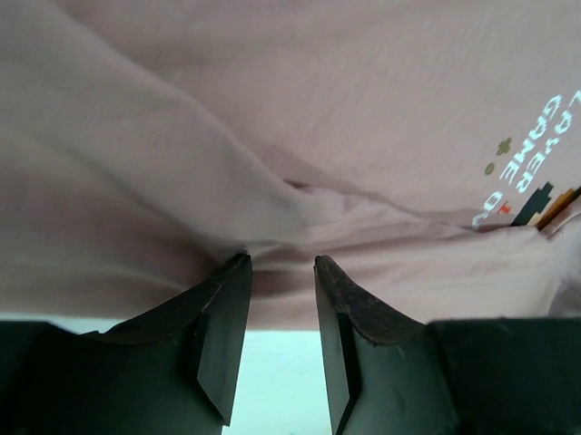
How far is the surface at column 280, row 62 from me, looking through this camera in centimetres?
Around 12.2 centimetres.

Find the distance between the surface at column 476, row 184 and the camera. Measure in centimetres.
Around 20.9 centimetres.

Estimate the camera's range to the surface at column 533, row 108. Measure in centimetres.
Around 20.1 centimetres.

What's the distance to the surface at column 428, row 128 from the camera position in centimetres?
Around 17.0 centimetres.

